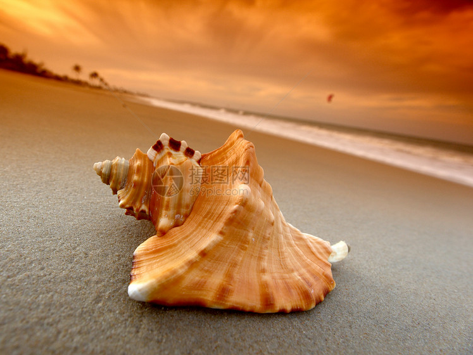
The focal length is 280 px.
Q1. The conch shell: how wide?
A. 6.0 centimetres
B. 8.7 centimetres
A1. B

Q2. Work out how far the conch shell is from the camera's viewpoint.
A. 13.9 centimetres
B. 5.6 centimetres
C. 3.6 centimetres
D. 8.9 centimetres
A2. A

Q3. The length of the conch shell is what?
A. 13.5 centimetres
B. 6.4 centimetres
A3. A

